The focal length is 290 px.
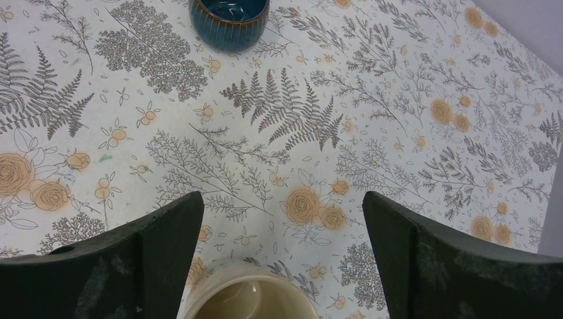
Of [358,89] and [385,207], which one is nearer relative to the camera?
[385,207]

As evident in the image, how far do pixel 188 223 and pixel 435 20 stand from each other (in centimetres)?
50.9

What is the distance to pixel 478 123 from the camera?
1.473 ft

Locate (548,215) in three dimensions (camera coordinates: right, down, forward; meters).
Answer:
(0.427, 0.085, 0.459)

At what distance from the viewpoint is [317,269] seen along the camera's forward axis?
332mm

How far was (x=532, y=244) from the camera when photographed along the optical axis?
0.44m

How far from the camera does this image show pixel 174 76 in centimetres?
32.1

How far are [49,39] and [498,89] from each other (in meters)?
0.63

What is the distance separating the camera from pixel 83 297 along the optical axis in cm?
6.3

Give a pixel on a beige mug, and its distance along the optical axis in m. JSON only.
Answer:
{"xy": [249, 299], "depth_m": 0.302}

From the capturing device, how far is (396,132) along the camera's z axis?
398 mm

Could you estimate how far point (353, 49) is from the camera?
401 millimetres

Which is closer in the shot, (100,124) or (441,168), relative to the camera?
(100,124)

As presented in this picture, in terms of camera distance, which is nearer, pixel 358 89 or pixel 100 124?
pixel 100 124

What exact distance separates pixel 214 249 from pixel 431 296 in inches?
10.06

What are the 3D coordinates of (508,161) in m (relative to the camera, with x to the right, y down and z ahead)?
(0.358, -0.002, 0.454)

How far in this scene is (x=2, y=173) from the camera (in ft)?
0.85

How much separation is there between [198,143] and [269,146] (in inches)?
3.18
